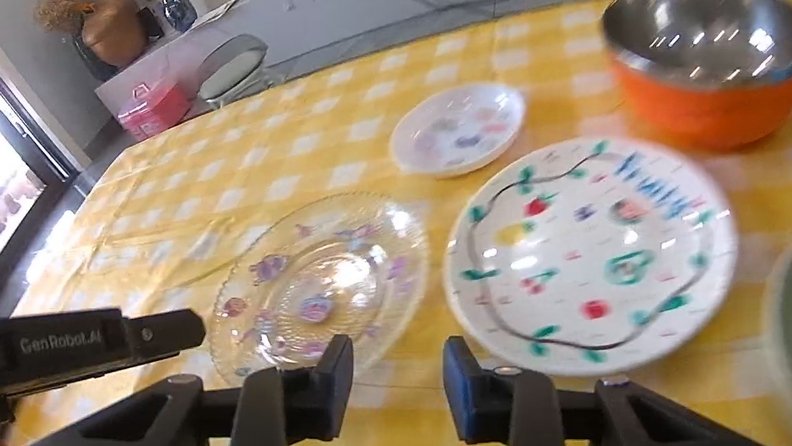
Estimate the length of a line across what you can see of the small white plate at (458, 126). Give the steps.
Physical size ≈ 9.3 cm
Edge pixels: (392, 154), (525, 106)
Apparent size = sqrt((525 - 392)^2 + (154 - 106)^2) = 141 px
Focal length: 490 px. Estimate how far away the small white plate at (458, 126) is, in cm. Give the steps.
Depth = focal length * physical size / apparent size = 490 * 9.3 / 141 = 32.3 cm
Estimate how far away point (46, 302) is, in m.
0.46
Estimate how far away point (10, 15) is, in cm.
173.3
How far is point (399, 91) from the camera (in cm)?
40.6
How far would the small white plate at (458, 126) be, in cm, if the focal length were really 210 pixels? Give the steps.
Depth = focal length * physical size / apparent size = 210 * 9.3 / 141 = 13.9 cm
